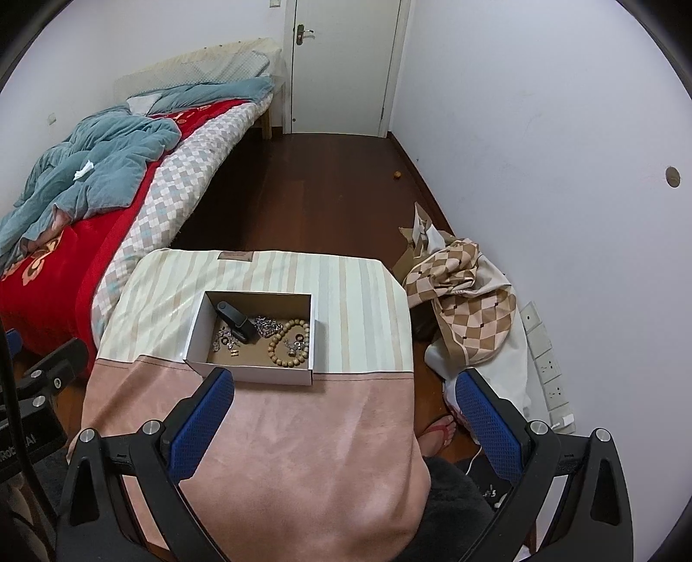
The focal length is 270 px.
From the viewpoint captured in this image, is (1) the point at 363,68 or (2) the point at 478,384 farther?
(1) the point at 363,68

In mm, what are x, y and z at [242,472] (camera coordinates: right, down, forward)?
(-139, 245, 284)

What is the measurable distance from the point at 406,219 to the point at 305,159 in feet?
2.871

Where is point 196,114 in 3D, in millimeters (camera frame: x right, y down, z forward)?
(-823, -996, 1062)

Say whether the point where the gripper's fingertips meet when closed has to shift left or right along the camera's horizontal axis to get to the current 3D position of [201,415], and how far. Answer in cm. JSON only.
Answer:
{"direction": "left", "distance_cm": 5.2}

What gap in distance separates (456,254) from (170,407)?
81.2 cm

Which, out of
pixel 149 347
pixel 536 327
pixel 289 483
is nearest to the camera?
pixel 289 483

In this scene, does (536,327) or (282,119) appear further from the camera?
(282,119)

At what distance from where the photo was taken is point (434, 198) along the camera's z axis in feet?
4.603

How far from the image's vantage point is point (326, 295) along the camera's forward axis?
1.554ft

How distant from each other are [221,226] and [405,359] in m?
1.151

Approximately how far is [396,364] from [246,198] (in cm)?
131.9

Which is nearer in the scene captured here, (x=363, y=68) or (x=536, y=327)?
(x=536, y=327)

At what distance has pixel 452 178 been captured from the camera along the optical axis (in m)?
1.175

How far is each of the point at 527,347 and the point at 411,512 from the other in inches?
25.74

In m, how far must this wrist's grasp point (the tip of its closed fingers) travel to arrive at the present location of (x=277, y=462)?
0.274

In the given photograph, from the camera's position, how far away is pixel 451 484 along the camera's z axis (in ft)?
1.128

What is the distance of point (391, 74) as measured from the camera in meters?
1.593

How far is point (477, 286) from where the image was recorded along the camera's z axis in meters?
0.792

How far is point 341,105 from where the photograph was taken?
72.30 inches

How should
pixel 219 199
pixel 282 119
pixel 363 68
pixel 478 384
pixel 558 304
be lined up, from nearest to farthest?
pixel 478 384 → pixel 558 304 → pixel 219 199 → pixel 363 68 → pixel 282 119

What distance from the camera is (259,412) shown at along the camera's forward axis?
1.118ft

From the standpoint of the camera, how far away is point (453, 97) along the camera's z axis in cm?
98.7

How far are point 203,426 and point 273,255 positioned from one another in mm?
467

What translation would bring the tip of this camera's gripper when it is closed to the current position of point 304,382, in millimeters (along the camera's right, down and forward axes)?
(-58, 90, 233)

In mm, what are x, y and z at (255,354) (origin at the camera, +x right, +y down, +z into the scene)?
(-139, 95, 394)

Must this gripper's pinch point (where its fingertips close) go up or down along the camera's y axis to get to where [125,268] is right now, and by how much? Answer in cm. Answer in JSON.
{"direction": "up", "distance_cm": 9.1}
